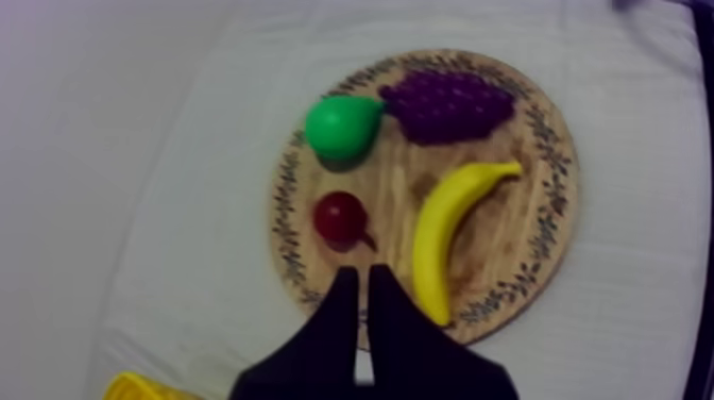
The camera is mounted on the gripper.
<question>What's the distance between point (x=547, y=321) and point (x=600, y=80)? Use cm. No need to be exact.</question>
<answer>25 cm</answer>
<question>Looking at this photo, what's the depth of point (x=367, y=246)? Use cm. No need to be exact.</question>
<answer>41 cm</answer>
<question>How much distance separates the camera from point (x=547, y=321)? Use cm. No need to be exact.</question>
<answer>31 cm</answer>
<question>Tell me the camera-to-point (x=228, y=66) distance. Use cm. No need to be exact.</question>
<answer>63 cm</answer>
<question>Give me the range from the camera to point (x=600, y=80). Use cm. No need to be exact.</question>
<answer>36 cm</answer>
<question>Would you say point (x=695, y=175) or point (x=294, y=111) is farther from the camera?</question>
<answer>point (x=294, y=111)</answer>
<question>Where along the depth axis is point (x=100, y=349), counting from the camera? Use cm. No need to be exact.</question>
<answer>55 cm</answer>
